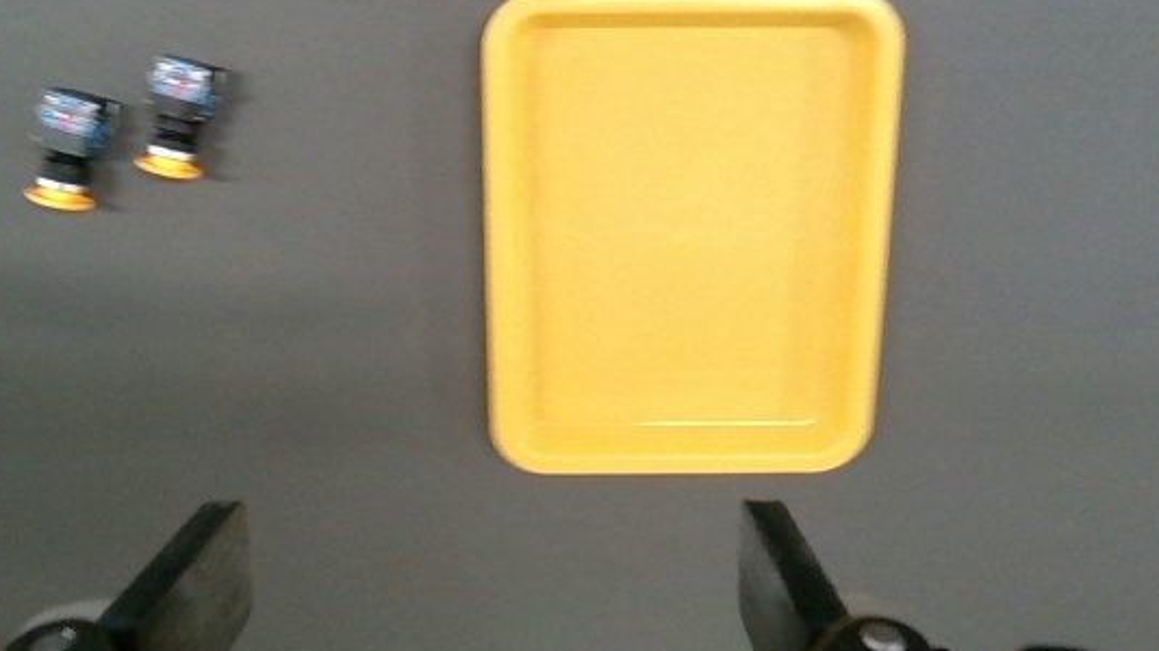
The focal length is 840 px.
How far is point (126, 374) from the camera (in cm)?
62.1
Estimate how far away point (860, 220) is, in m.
0.563
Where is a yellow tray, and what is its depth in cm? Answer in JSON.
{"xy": [689, 144], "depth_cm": 57.3}
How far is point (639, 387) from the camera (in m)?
0.614
